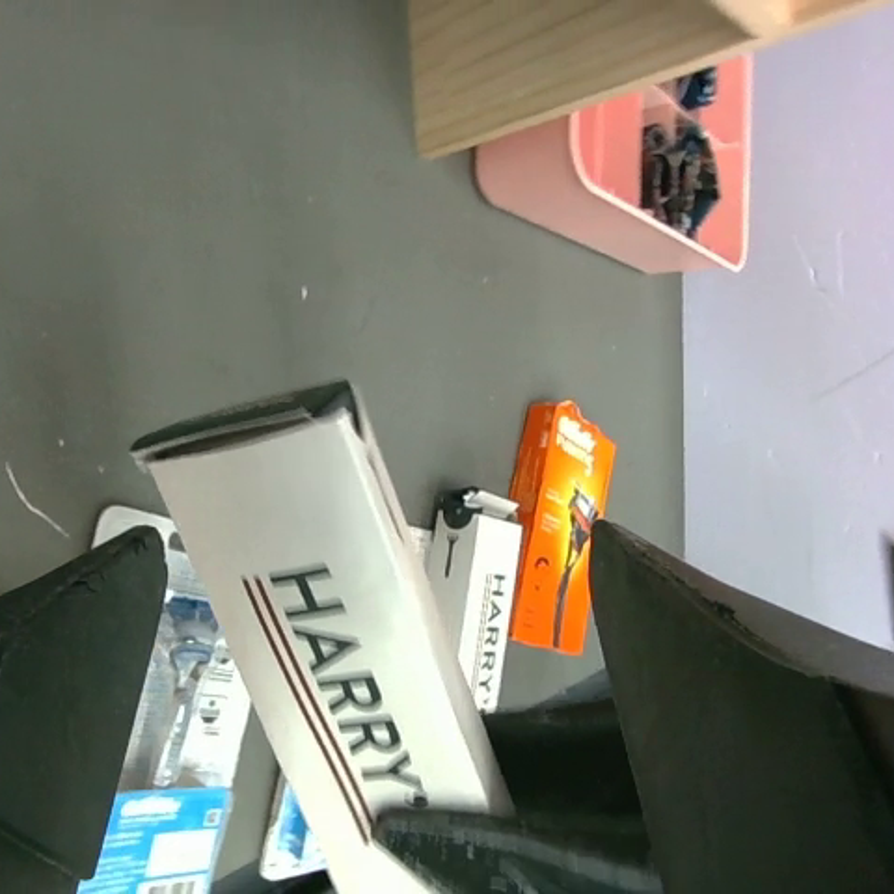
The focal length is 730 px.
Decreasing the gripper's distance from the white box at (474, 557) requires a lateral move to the right.
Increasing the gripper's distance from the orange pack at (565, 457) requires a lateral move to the left.
